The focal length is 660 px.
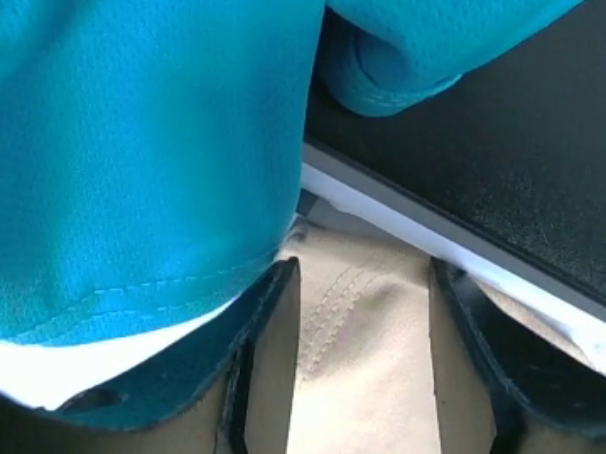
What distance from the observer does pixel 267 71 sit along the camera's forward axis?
0.092 m

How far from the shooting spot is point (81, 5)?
87 mm

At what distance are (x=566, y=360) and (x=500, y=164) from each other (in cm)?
4.7

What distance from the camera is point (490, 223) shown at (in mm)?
128

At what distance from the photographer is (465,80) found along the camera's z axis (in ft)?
0.393

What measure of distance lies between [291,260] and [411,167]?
1.44 inches

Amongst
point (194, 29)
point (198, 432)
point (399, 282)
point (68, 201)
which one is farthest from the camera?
point (399, 282)

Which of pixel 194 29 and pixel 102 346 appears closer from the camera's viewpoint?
pixel 194 29

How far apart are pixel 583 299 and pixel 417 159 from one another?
0.156ft

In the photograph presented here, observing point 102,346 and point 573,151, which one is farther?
point 102,346

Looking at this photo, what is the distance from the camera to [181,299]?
0.434ft

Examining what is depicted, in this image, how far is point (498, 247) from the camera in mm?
130

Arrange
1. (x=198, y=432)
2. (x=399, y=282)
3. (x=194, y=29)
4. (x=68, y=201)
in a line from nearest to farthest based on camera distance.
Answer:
(x=198, y=432), (x=194, y=29), (x=68, y=201), (x=399, y=282)

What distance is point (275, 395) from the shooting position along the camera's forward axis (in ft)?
0.359

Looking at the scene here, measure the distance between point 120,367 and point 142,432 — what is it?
13.4cm

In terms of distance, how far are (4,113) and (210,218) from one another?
0.127 feet

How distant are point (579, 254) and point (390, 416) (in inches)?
3.07

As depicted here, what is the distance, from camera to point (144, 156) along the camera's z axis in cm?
10.8

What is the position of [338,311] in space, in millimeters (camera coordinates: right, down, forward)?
(9, 21, 170)

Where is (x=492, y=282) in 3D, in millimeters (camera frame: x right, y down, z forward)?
(39, 11, 134)

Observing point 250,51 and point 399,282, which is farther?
point 399,282

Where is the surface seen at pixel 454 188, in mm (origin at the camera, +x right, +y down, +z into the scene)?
(29, -7, 125)

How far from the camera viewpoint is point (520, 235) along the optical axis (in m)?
0.129
